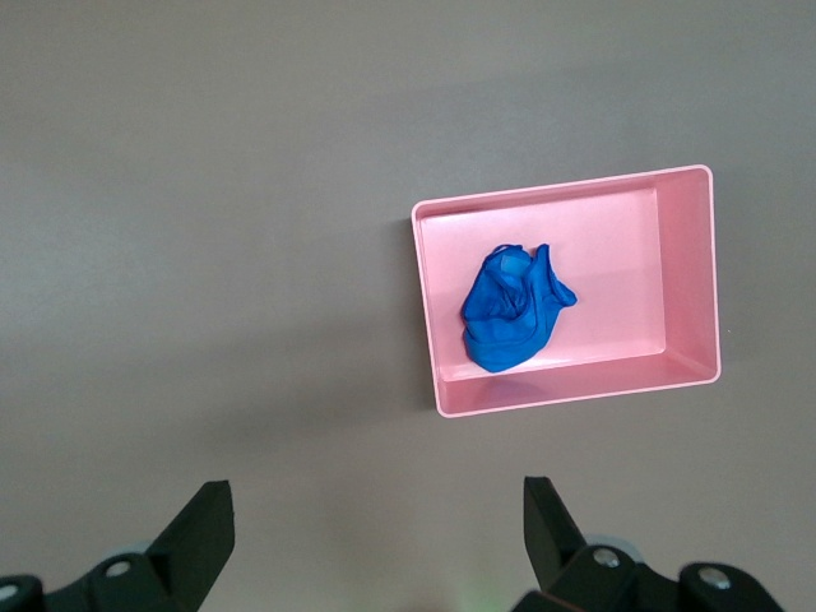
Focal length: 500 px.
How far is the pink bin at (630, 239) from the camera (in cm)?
57.4
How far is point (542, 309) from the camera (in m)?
0.612
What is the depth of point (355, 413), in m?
0.659
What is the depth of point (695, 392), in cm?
65.4
